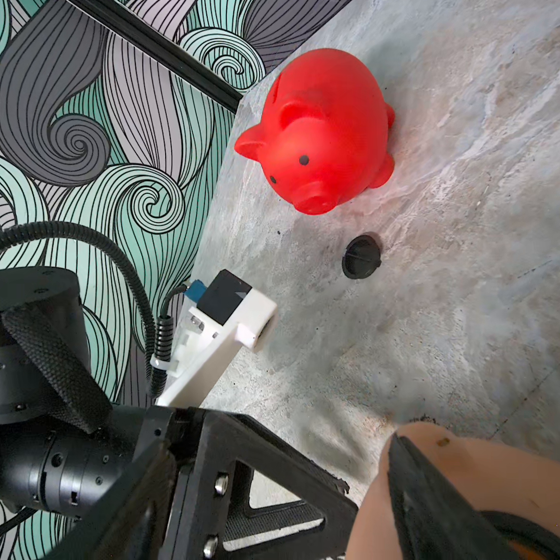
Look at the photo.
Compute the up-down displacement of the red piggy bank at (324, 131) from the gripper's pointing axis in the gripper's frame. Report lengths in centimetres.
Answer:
7.4 centimetres up.
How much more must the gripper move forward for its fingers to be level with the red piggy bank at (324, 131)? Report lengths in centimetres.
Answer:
18.0 centimetres.
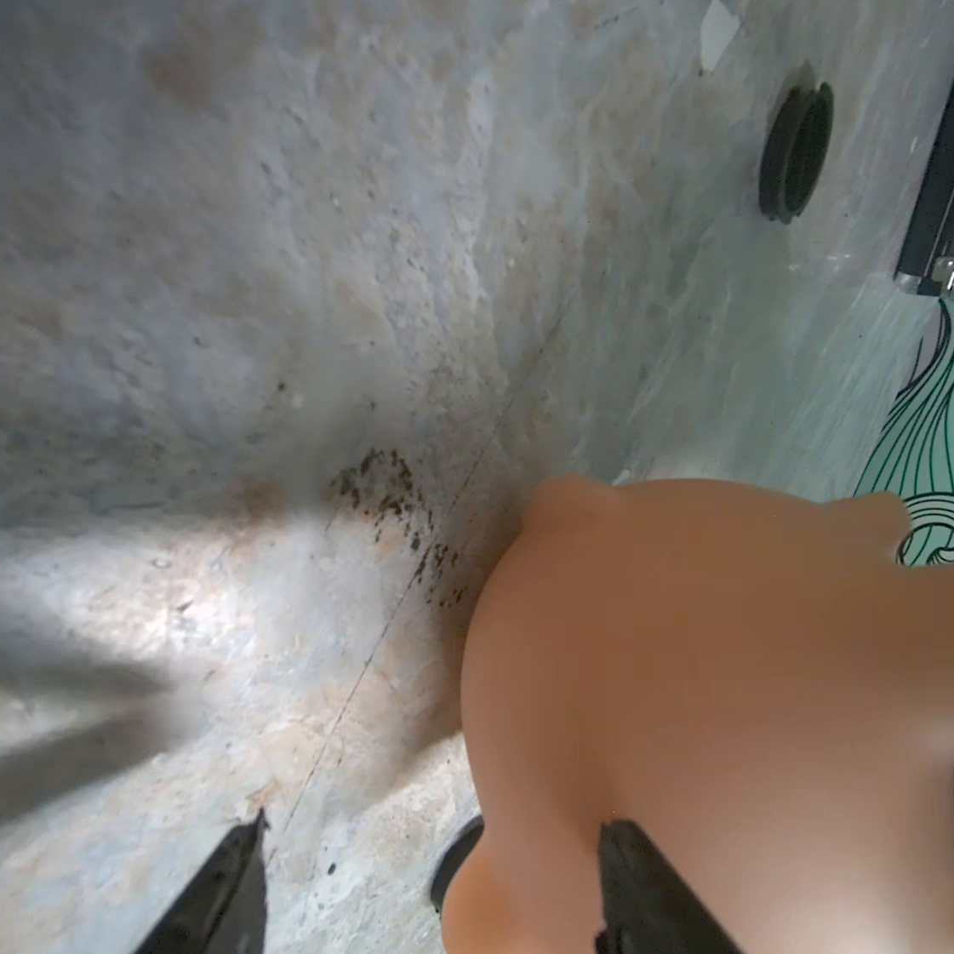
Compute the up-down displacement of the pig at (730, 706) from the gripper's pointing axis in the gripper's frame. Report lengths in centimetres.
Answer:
1.4 centimetres up.
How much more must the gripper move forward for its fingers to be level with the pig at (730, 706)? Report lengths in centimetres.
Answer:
1.5 centimetres.
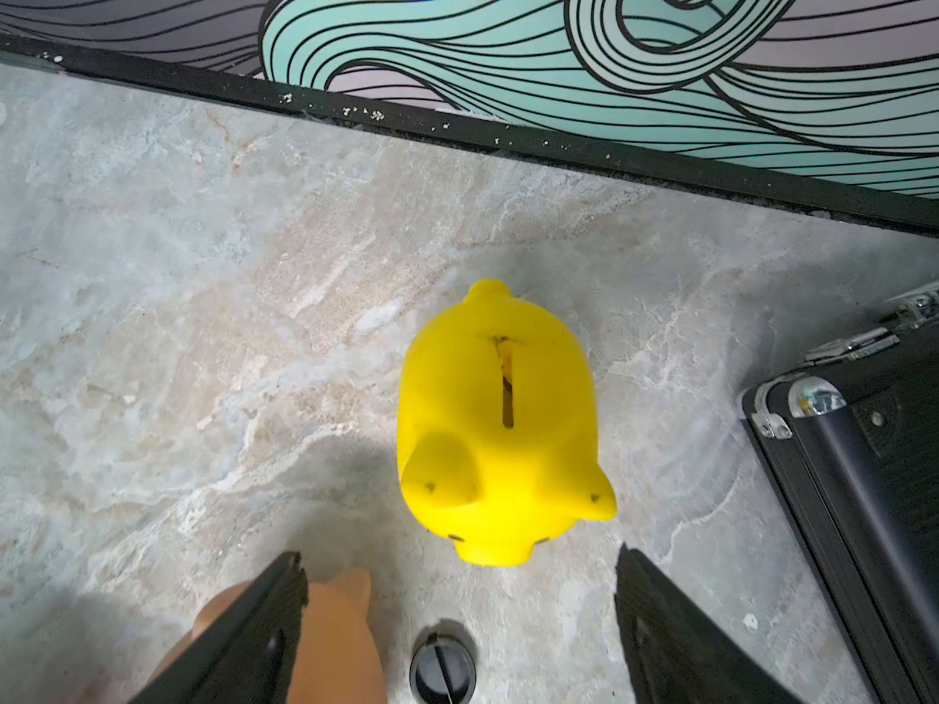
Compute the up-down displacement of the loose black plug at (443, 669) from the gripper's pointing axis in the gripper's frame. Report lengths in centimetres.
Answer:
16.6 centimetres down.
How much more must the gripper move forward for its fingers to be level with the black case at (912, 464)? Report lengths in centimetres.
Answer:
8.6 centimetres.
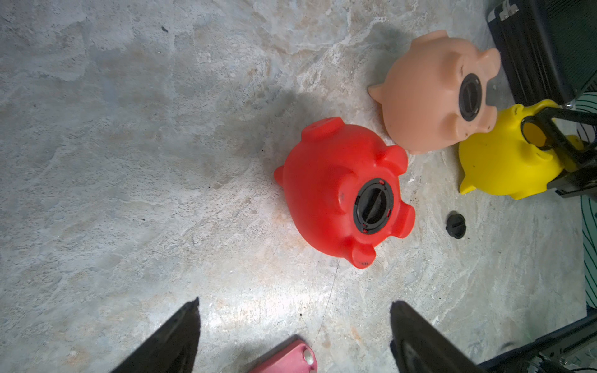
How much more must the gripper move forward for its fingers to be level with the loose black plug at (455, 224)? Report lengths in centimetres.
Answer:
21.2 centimetres.
